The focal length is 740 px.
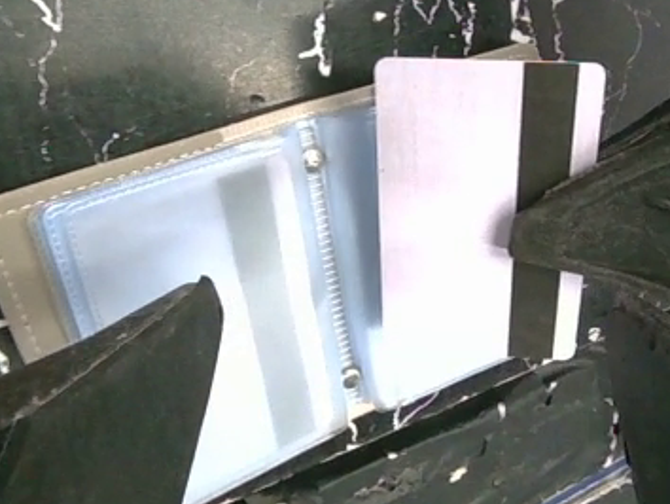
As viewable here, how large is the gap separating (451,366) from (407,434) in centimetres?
5.9

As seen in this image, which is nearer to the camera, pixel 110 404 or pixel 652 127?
pixel 110 404

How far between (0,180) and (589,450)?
26.0cm

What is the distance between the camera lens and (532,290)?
190 millimetres

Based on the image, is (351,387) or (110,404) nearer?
(110,404)

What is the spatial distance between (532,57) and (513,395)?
0.425ft

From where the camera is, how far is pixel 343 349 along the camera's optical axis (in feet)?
0.73

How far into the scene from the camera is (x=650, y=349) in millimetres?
119

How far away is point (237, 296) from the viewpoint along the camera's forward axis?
19.7cm

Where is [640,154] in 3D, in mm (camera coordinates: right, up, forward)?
(69, 22, 161)

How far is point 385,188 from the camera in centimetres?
18.5

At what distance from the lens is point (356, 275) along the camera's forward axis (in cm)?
21.5

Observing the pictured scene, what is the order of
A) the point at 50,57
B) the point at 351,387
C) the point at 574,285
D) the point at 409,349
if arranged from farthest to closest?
the point at 351,387 → the point at 409,349 → the point at 574,285 → the point at 50,57

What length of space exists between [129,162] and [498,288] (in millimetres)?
97

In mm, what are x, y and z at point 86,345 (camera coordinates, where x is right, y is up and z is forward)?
(-36, -14, 114)

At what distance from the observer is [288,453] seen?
0.726 feet

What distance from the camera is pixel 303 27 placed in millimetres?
189

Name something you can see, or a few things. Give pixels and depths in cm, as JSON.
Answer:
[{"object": "white credit card", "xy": [451, 226], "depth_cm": 18.7}, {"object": "card holder", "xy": [144, 251], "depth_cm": 18.4}]
